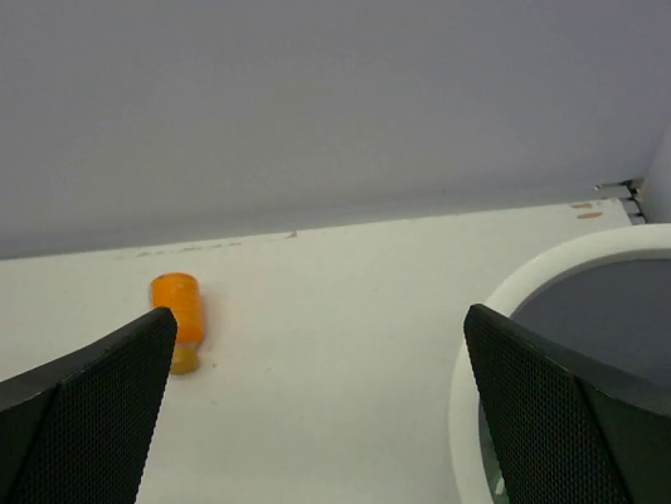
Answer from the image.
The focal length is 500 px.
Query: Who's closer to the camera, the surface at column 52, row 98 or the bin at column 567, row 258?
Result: bin at column 567, row 258
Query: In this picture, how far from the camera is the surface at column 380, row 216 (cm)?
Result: 71.5
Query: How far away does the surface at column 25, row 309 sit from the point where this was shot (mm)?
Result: 711
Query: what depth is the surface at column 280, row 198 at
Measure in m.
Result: 0.717
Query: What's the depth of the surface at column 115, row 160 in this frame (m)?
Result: 0.663
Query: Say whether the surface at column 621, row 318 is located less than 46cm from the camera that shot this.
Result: Yes
